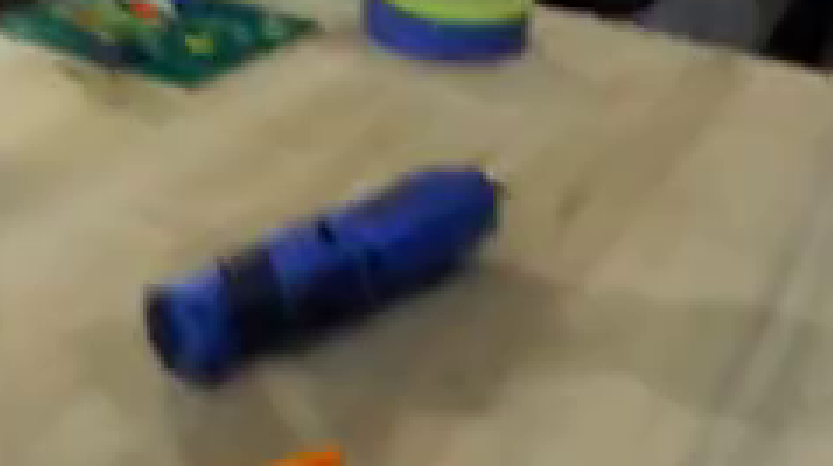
Does the screwdriver fit in 4 in of space side to side?
1. Yes
2. No
-> 1
